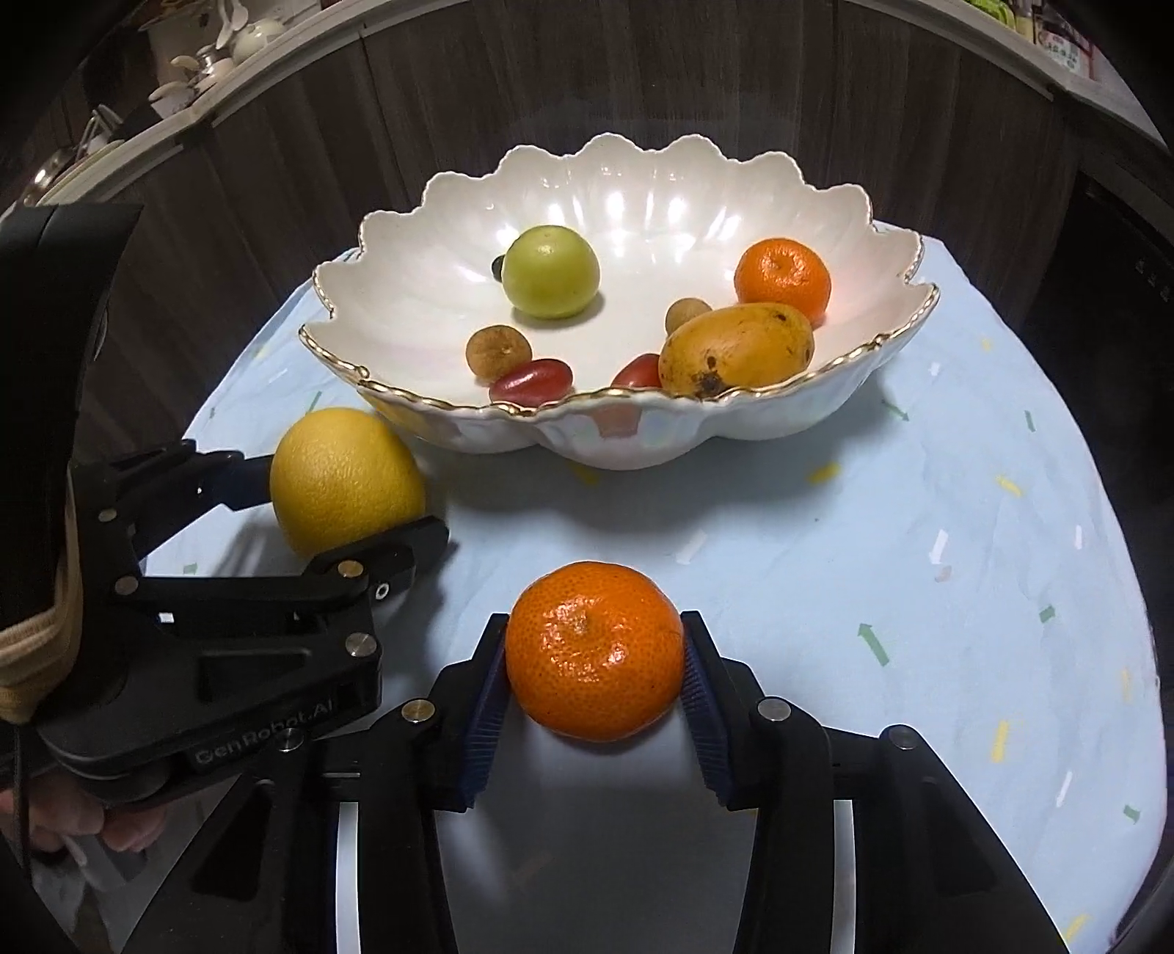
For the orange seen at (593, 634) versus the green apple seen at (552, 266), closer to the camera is the orange.
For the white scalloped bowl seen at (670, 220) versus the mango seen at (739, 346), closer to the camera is the mango.
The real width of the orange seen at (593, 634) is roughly 4.2 centimetres.
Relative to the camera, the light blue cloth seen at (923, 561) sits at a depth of 13.1 centimetres.
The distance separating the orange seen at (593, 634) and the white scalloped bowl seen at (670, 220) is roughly 26.6 centimetres.
